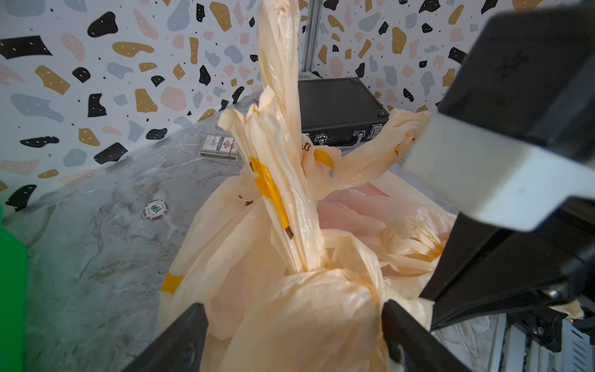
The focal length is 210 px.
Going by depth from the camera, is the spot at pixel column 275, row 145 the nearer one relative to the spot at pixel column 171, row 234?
yes
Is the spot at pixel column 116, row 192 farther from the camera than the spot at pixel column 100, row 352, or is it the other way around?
the spot at pixel column 116, row 192
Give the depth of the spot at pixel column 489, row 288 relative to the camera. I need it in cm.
around 10cm
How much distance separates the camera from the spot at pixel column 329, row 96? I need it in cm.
around 55cm
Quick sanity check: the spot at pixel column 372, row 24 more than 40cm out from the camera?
yes
